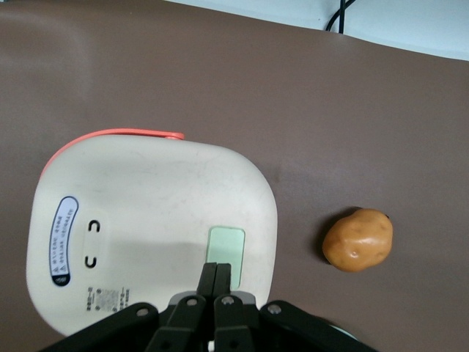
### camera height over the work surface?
Approx. 15.1 in.

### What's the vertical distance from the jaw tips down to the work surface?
Approx. 9.0 in.

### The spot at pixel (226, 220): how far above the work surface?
Approx. 7.2 in.

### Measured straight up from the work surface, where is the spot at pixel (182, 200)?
Approx. 7.2 in.

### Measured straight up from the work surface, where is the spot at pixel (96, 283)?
Approx. 7.3 in.

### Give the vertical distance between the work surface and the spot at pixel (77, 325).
Approx. 7.1 in.

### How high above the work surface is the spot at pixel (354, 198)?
Approx. 0.0 in.

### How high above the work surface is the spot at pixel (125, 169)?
Approx. 7.1 in.

